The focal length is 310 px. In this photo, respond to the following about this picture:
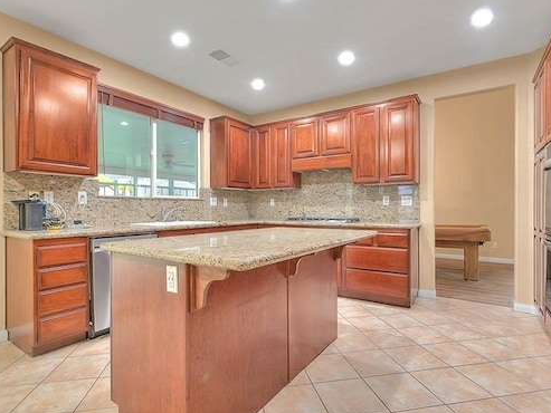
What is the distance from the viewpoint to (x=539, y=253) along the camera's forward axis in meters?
2.76

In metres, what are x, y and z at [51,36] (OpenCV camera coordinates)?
(-2.02, -1.54, 2.81)

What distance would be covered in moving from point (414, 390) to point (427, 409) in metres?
0.18

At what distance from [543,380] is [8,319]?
3880 millimetres

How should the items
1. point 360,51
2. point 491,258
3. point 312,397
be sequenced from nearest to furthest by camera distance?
point 312,397 → point 360,51 → point 491,258

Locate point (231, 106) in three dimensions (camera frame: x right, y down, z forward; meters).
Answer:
(-0.68, -1.56, 4.84)

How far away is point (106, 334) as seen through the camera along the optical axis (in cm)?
259

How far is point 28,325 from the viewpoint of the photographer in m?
2.21

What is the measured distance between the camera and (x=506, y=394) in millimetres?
1711

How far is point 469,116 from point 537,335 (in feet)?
16.1

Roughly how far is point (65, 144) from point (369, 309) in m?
3.29

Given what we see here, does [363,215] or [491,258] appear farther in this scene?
[491,258]

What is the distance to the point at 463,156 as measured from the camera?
6.25 meters

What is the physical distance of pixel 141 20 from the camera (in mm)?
2638

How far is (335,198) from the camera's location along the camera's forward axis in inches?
173

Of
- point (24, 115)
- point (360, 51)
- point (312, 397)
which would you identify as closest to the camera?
point (312, 397)

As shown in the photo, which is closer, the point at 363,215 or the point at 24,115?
the point at 24,115

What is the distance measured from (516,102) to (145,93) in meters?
4.09

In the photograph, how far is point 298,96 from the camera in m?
4.41

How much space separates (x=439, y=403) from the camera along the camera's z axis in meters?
1.64

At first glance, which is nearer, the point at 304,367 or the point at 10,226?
the point at 304,367

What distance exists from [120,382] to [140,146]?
2901 mm

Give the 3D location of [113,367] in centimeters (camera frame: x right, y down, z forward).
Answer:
(-80, 80, 148)
